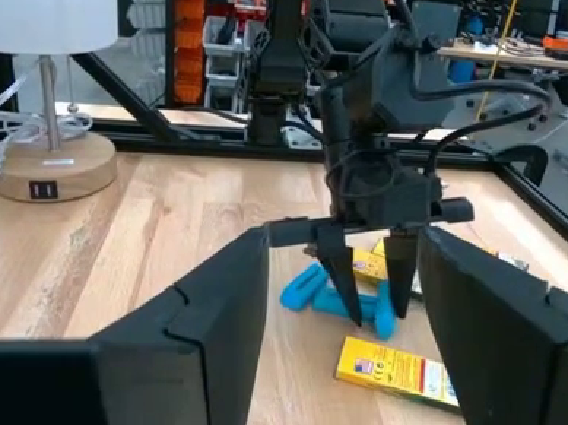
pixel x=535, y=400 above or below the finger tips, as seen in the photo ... below
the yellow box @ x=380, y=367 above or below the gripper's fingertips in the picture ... below
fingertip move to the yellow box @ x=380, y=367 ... right: 5 cm; down: 21 cm; forward: 18 cm
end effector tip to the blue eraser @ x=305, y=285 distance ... 33 cm
